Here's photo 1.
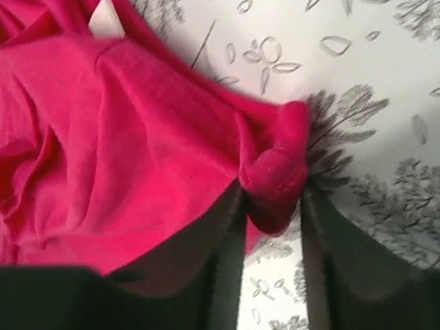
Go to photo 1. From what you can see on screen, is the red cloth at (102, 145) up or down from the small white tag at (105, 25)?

down

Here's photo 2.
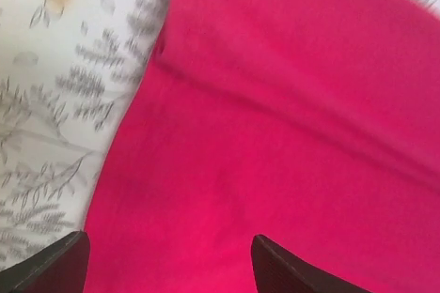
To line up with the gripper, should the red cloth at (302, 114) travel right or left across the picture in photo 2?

left

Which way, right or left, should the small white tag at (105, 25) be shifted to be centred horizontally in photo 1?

right

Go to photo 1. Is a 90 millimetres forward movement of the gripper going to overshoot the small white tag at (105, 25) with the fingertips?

Yes

